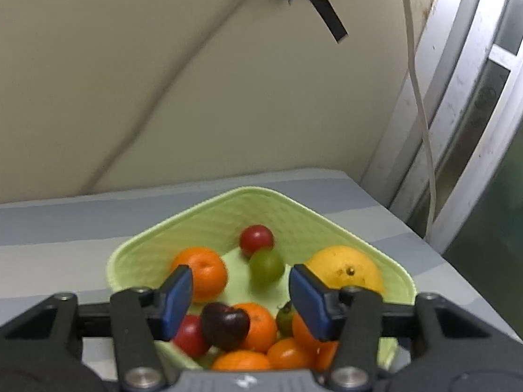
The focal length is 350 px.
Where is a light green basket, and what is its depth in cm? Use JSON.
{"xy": [215, 224], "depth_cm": 28.3}
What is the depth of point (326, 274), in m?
0.227
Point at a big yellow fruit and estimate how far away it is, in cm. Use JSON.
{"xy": [337, 266], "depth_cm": 22.6}
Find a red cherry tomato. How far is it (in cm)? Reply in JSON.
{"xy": [257, 236], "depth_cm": 29.1}
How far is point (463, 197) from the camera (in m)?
0.410
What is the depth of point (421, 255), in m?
0.360
